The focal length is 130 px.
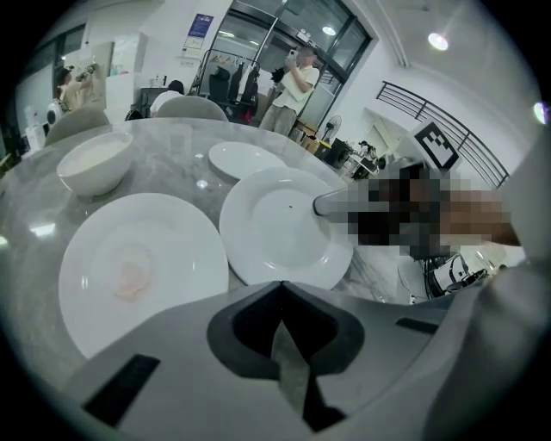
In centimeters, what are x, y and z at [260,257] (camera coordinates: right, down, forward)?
(-1.9, 4.2, 13.0)

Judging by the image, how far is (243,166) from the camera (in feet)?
0.699

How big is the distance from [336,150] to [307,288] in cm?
430.8

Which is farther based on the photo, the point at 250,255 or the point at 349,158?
the point at 349,158

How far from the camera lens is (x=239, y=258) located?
0.109m

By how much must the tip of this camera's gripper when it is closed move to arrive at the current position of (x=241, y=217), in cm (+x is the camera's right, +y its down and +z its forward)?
(-4.7, -5.4, 2.2)

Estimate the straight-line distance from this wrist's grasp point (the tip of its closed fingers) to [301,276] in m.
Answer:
0.029

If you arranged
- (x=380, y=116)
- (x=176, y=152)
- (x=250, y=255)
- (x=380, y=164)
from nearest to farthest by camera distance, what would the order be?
(x=250, y=255) < (x=380, y=164) < (x=176, y=152) < (x=380, y=116)

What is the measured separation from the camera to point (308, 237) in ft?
0.462

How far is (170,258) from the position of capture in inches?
3.24

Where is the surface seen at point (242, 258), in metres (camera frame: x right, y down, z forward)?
(-0.032, 0.036, 0.110)

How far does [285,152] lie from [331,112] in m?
4.258

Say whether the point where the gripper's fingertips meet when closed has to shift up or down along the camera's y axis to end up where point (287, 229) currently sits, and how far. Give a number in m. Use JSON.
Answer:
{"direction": "up", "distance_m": 0.040}

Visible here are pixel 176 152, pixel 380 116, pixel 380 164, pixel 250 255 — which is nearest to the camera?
pixel 250 255

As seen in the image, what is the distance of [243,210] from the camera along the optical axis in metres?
0.137

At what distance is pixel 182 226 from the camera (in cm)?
10.1

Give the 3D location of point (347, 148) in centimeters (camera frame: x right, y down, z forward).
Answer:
(211.6, -213.8, 342.9)

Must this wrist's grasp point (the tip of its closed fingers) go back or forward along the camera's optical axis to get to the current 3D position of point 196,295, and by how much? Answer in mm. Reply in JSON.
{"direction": "back", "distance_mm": 35}

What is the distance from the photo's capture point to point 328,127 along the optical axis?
3.201 meters

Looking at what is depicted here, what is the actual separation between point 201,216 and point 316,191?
0.139 m

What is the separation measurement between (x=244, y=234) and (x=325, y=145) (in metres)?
3.805

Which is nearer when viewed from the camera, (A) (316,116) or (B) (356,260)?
(B) (356,260)

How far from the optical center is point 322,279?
13.3cm

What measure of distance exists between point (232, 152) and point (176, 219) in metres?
0.182

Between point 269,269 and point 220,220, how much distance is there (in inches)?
2.68

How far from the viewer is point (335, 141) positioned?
3.333 metres

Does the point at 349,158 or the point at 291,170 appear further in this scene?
the point at 349,158
